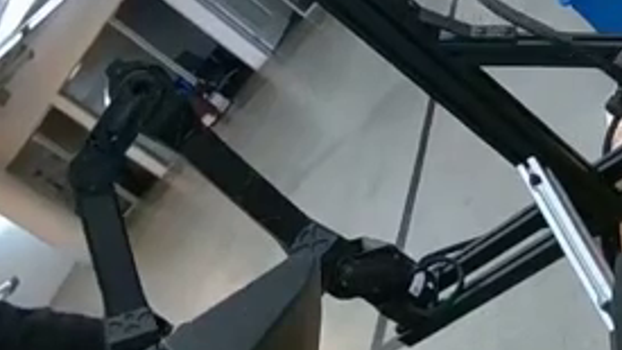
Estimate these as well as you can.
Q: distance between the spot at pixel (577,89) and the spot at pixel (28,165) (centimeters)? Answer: Close to 393.4cm.
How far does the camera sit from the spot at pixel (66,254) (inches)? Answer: The depth is 206.3in.
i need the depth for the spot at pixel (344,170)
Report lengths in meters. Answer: The camera is 4.144m from the spot at pixel (344,170).
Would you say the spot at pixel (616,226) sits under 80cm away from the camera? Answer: Yes.
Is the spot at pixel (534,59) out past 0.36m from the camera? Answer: Yes.
